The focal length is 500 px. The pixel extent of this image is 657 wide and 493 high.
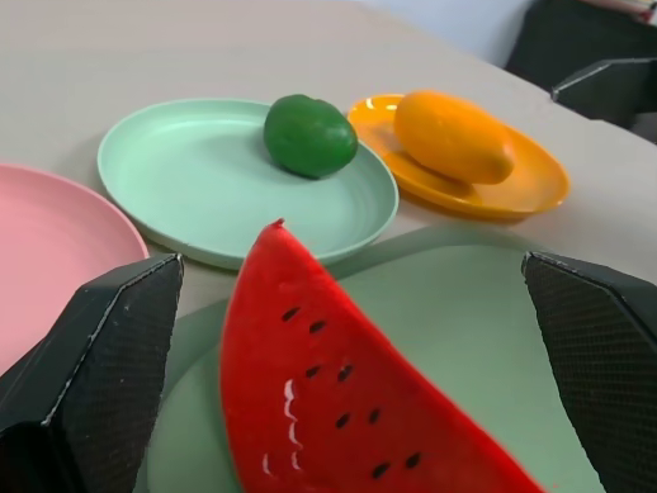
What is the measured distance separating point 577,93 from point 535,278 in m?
0.176

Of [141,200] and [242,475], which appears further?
[141,200]

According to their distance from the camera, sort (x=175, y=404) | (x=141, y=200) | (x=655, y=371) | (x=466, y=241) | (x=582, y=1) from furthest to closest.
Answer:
(x=582, y=1) → (x=466, y=241) → (x=141, y=200) → (x=175, y=404) → (x=655, y=371)

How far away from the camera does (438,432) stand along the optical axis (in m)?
0.127

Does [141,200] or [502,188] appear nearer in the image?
[141,200]

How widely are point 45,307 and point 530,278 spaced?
0.202m

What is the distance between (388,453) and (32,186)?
237 mm

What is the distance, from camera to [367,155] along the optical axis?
364 millimetres

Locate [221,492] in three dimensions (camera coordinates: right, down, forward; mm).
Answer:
(-37, 84, 172)

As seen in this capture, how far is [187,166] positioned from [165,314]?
25.9cm

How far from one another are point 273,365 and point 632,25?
1202mm

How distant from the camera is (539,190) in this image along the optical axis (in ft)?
1.351

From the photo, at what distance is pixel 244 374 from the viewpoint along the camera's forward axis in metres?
0.172

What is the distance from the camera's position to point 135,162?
32.0 cm

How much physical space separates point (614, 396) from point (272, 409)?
11.1cm

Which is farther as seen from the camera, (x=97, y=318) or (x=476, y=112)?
(x=476, y=112)

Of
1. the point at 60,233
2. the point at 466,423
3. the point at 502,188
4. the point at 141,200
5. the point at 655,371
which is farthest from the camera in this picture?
the point at 502,188

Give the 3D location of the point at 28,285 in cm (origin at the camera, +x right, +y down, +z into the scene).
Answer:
(-13.8, 1.8, 22.4)

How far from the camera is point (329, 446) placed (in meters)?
0.148

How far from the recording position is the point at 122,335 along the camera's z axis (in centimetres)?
7.1

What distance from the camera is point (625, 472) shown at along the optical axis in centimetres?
7.4

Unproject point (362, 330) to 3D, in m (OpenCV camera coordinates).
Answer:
(0.010, 0.024, 0.147)

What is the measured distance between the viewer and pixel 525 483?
11.5cm
